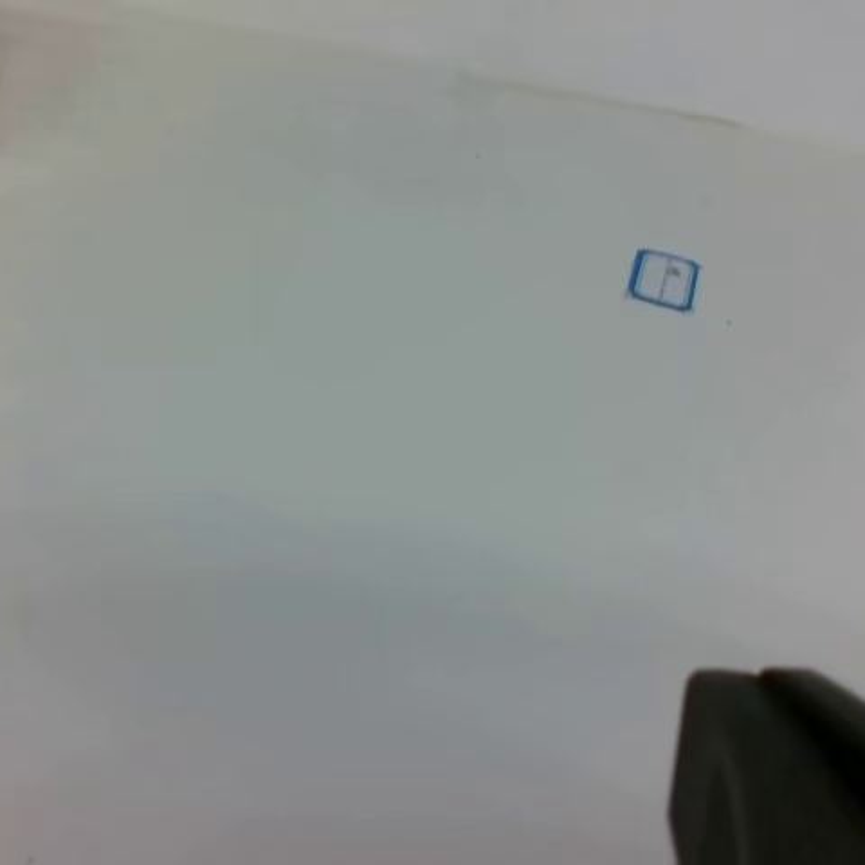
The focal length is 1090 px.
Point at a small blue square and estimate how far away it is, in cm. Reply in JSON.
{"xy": [665, 278], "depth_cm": 45.4}
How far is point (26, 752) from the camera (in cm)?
27.1
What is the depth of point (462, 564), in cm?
33.3
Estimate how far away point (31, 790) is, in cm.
26.5
